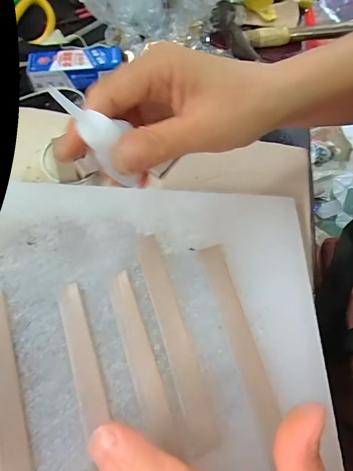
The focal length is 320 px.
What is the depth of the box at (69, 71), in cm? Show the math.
Endpoints: (26, 67), (124, 60)
Physical size ≈ 11.0 cm
Size in pixels = √((124 − 26)² + (67 − 60)²) = 98 px
Depth = focal length × physical size ÷ size in pixels = 320 × 11.0 ÷ 98 = 35.9 cm
